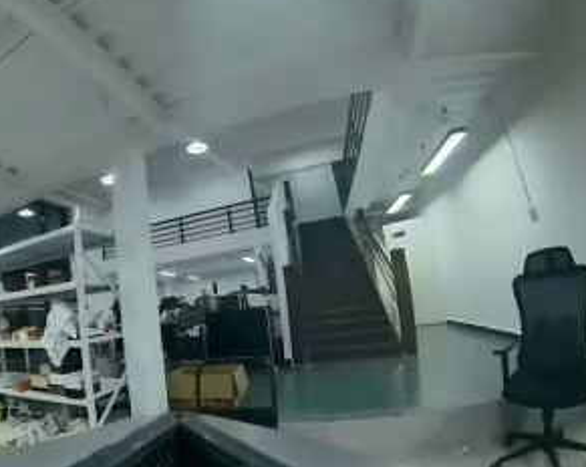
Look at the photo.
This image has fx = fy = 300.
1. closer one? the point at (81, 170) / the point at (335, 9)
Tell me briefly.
Going with the point at (335, 9).
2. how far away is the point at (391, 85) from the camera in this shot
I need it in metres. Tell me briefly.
Roughly 2.52 m.
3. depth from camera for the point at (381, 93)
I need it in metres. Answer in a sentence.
It's 3.09 m away.
